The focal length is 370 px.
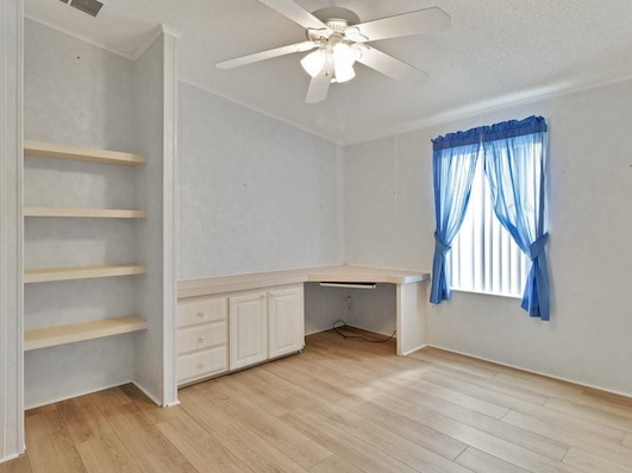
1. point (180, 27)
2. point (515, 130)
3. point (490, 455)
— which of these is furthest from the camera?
point (515, 130)

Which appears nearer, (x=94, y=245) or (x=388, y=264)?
(x=94, y=245)

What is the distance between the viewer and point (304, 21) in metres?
1.81

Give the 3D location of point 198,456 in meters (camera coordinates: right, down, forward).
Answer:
(-0.64, 1.20, 2.04)

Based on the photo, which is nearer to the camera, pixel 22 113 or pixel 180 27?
pixel 22 113

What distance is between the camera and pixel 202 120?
3476 mm

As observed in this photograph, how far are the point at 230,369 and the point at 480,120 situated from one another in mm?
3155

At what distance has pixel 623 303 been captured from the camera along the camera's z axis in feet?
8.55

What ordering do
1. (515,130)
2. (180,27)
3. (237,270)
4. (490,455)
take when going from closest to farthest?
(490,455) → (180,27) → (515,130) → (237,270)

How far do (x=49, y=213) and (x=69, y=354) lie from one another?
109 cm

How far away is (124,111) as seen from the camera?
3.04m

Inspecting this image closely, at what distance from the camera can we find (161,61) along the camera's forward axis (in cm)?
261

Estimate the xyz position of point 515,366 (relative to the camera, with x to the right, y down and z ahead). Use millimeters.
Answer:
(1773, 1153, 3185)

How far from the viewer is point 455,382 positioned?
9.63 feet

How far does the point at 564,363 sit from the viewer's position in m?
2.90

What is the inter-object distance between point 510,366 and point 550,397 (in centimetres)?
58

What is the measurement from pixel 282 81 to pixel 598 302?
10.2 feet

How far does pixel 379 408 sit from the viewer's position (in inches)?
99.5

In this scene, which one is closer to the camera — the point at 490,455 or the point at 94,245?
the point at 490,455

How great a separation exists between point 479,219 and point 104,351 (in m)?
3.42

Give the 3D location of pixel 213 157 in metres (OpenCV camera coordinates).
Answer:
(-0.96, -0.75, 3.55)

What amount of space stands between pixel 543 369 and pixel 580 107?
2141mm

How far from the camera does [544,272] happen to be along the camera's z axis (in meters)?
2.96
